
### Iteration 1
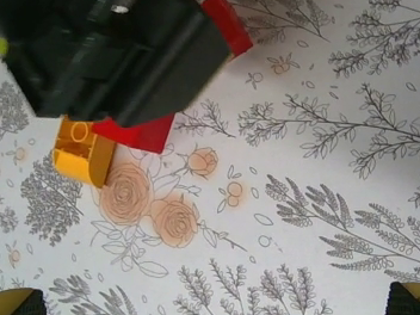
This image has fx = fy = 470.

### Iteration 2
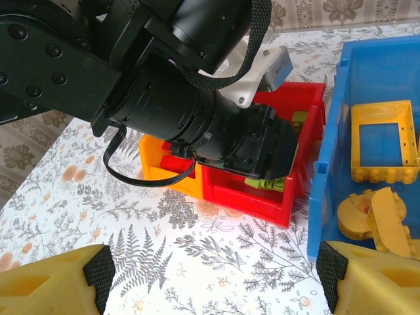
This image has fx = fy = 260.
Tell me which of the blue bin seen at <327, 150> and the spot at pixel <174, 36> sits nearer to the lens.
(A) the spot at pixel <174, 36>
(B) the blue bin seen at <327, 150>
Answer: A
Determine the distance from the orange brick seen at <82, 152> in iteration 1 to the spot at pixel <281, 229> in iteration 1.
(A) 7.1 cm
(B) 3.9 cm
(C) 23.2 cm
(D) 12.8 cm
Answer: D
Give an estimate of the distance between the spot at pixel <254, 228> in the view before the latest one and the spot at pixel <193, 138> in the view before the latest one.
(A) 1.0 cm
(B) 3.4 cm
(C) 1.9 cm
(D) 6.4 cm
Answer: D
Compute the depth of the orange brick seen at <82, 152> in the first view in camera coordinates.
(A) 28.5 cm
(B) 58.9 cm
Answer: A
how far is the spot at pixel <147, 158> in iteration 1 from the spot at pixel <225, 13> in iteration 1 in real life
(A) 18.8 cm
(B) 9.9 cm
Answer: B
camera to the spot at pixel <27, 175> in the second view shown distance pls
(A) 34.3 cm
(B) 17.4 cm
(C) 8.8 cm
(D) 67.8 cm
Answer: D
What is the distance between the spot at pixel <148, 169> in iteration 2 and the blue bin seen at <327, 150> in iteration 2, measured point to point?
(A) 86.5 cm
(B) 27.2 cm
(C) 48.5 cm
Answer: B
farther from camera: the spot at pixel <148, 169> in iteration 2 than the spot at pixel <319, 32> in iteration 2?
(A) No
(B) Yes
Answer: A
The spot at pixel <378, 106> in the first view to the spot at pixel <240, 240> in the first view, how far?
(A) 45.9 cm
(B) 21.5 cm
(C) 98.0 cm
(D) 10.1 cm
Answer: D
